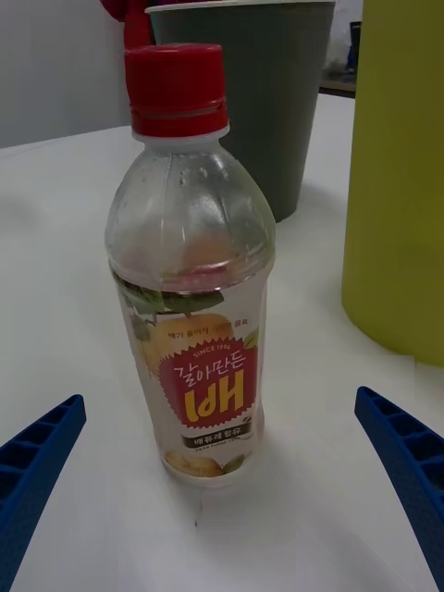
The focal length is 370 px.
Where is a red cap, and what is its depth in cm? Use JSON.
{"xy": [176, 90], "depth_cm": 10.1}
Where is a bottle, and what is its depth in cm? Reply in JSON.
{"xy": [193, 267], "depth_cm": 12.0}
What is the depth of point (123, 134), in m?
0.88
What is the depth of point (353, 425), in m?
0.23
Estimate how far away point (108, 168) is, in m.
0.68
